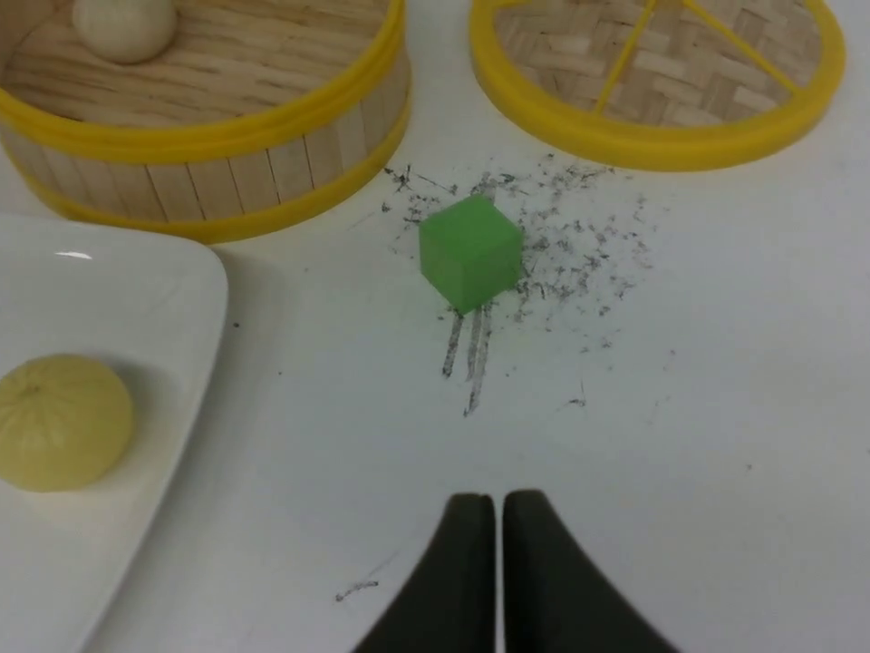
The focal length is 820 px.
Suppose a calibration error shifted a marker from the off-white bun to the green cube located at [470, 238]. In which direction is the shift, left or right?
right
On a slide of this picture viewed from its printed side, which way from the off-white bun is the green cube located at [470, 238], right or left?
right
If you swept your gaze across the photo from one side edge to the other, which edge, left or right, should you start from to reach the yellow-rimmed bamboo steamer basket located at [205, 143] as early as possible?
left
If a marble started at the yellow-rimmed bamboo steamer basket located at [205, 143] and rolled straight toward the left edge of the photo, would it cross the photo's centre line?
no
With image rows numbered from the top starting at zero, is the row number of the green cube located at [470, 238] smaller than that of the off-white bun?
no
